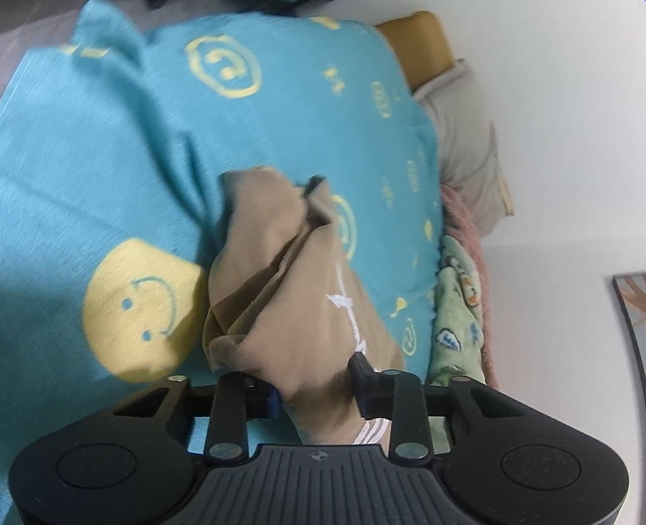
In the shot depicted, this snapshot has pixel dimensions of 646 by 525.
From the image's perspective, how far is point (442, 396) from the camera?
0.087 metres

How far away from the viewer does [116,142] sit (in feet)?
0.435

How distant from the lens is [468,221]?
1011mm

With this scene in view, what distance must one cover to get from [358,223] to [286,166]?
0.146 metres

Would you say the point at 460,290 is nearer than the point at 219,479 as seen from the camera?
No

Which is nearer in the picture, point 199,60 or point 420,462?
point 420,462

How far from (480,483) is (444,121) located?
3.464 ft

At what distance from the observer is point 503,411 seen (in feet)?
0.231

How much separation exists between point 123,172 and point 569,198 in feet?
5.203

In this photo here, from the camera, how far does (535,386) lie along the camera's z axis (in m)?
0.842

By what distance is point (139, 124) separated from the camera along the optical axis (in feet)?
0.474

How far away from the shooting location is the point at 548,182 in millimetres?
1111

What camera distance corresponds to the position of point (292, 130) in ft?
0.921

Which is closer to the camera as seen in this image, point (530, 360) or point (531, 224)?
point (530, 360)

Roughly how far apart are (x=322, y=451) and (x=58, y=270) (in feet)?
0.414

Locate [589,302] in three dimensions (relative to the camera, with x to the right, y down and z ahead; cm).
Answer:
(108.8, 13.8, 94.5)

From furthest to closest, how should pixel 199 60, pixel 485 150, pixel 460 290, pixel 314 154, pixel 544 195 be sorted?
1. pixel 544 195
2. pixel 485 150
3. pixel 460 290
4. pixel 314 154
5. pixel 199 60

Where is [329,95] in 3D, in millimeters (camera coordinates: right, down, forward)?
(9, -213, 365)

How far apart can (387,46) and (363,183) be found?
2.031 feet

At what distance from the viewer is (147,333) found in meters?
0.135

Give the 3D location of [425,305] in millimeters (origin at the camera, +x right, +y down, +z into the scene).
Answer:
(250, 103, 740)

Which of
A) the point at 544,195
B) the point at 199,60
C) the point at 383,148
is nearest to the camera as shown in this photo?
the point at 199,60
